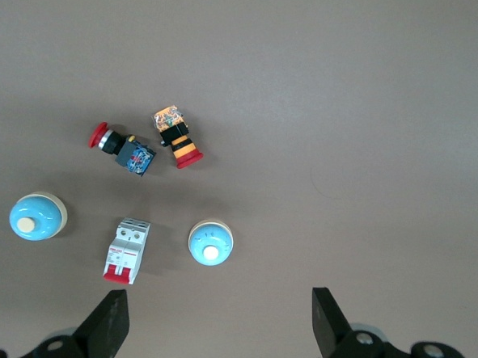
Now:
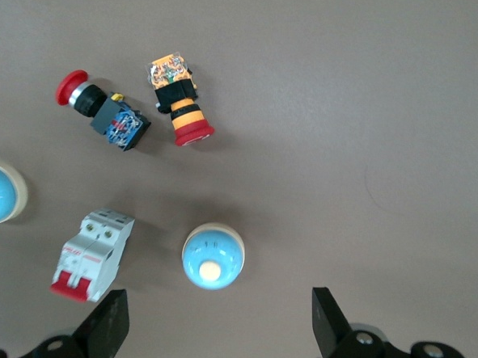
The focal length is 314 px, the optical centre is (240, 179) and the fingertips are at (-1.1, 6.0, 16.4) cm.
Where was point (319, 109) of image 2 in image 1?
[274, 132]
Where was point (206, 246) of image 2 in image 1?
[206, 236]
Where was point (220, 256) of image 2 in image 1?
[216, 242]
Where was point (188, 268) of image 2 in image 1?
[194, 253]
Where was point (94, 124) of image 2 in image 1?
[117, 159]
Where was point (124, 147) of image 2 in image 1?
[141, 173]
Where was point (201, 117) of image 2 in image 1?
[194, 147]
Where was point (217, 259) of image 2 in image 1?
[215, 244]
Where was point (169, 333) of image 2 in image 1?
[183, 302]
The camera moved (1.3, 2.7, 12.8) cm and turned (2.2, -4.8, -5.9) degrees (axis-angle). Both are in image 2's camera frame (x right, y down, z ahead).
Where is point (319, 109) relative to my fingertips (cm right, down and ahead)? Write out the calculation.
Same point in image 1: (274, 132)
Lens distortion: small
Corrected for the turn = (274, 132) rotated by (-2.2, 4.8, 5.9) degrees = (305, 149)
Disparity in y = 149 - 109 = 40 px
Pixels from centre = 149 - 179 = -30 px
Depth = (focal length * move down - pixels from centre * move ahead) / disparity = (314 * 2.7 - (-30) * 12.8) / 40 = (847.8 - (-384)) / 40 = 1231.8 / 40 = 30.8 cm
Right of the camera = (x - centre x) * depth / focal length = (319 - 240) * 30.8 / 314 = 7.7 cm
Down from the camera = (y - centre y) * depth / focal length = (109 - 179) * 30.8 / 314 = -6.9 cm
From the fingertips = (right, down, depth) - fingertips = (7.7, -6.9, 30.8) - (-1.1, 6.0, 16.4) = (8.8, -12.9, 14.4) cm
Would closing now pinch that exact spot? no
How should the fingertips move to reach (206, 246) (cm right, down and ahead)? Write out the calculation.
Same point in image 1: (206, 236)
Lens distortion: small
Corrected for the turn = (206, 236) rotated by (-2.2, 4.8, 5.9) degrees = (226, 246)
Disparity in x = 226 - 206 = 20 px
Pixels from centre = 226 - 240 = -14 px
Depth = (focal length * move right - pixels from centre * move ahead) / disparity = (314 * 1.3 - (-14) * 12.8) / 20 = (408.2 - (-179.2)) / 20 = 587.4 / 20 = 29.4 cm
Right of the camera = (x - centre x) * depth / focal length = (206 - 240) * 29.4 / 314 = -3.2 cm
Down from the camera = (y - centre y) * depth / focal length = (246 - 179) * 29.4 / 314 = 6.3 cm
From the fingertips = (right, down, depth) - fingertips = (-3.2, 6.3, 29.4) - (-1.1, 6.0, 16.4) = (-2.1, 0.3, 13.0) cm
Would closing now pinch that exact spot? no
